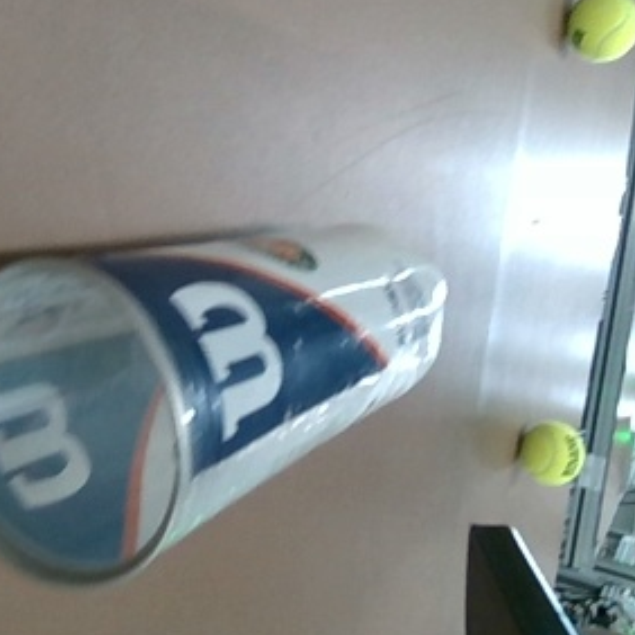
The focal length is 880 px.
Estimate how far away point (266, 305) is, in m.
0.238
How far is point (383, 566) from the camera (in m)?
0.584
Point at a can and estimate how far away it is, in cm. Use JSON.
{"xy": [113, 392], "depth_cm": 20.4}
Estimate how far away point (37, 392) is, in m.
0.218
